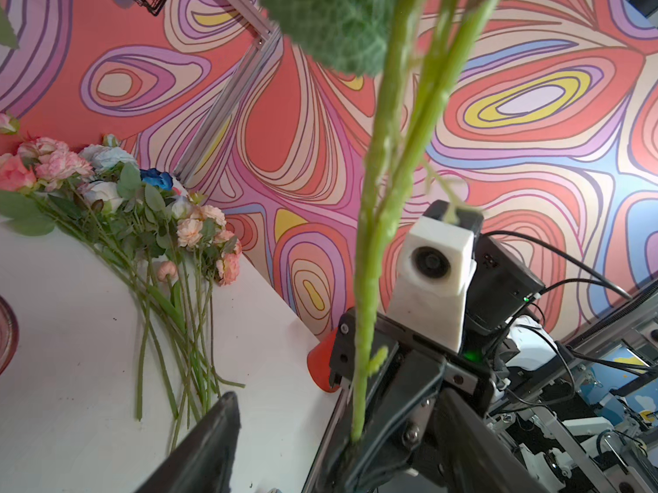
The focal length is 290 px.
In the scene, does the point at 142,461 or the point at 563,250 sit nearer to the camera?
the point at 142,461

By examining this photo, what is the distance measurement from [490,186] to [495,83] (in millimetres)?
206

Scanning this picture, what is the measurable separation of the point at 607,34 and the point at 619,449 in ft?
2.41

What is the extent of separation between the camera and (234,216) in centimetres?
88.0

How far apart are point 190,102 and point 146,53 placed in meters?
0.15

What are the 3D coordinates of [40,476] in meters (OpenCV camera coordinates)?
(-0.293, 0.218, 0.311)

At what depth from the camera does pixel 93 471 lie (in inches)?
13.30

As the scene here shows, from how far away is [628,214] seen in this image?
1.932 feet

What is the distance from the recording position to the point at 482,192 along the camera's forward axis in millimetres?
663

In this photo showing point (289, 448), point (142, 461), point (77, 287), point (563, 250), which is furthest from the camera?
point (563, 250)

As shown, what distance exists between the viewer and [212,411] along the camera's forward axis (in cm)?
8.5

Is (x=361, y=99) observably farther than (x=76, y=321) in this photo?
Yes

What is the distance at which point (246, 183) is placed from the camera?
2.786ft

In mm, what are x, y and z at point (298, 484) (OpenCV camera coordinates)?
(-48, 364, 487)

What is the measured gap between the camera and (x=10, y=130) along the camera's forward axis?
486 millimetres

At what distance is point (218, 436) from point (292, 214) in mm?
752

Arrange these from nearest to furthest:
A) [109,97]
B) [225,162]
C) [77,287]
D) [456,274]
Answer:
1. [456,274]
2. [77,287]
3. [109,97]
4. [225,162]

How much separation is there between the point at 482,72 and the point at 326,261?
0.55m

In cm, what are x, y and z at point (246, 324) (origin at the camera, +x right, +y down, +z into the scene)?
(-17.9, 15.8, 64.7)

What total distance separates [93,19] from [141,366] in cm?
52.9

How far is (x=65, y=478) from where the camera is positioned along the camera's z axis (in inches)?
12.64

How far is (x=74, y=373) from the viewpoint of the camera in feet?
1.26

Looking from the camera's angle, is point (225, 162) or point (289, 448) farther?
point (225, 162)
